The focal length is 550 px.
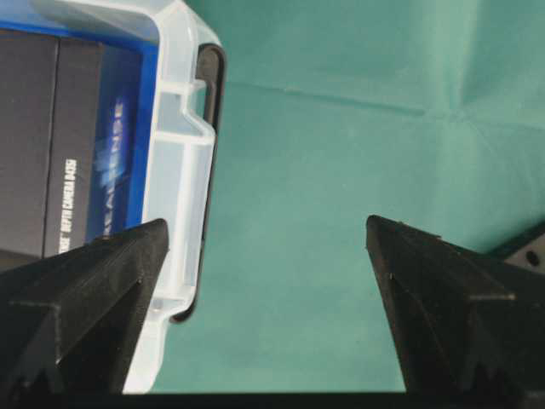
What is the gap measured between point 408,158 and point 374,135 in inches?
1.17

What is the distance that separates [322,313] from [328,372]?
0.049 metres

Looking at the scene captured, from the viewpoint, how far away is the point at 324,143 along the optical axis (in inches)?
15.52

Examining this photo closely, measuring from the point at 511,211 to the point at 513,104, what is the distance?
3.02 inches

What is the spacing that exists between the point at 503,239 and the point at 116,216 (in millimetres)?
275

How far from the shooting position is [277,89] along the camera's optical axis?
1.272 ft

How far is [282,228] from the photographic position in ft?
1.337

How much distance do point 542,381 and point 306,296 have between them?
13.52 inches

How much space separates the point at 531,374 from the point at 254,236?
33.5 centimetres

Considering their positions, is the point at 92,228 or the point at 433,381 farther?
the point at 92,228

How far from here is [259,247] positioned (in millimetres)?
411

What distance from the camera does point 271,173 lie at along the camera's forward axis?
0.399 metres

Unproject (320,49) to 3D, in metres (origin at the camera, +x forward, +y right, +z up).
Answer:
(0.382, 0.036, 0.113)

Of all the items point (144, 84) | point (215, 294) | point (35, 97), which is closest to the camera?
point (35, 97)

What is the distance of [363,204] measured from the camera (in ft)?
1.322

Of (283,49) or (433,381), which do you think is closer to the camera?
(433,381)

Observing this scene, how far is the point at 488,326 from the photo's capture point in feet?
0.286

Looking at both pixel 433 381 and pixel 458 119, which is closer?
pixel 433 381

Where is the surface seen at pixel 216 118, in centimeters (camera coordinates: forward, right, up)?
(29.9, -2.8, 5.1)

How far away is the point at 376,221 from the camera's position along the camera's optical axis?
0.490 feet

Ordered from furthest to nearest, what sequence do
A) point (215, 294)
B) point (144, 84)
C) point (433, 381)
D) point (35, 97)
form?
1. point (215, 294)
2. point (144, 84)
3. point (35, 97)
4. point (433, 381)

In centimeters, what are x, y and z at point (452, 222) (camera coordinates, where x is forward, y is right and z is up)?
(40.4, 13.4, -0.7)

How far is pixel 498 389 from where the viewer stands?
88mm
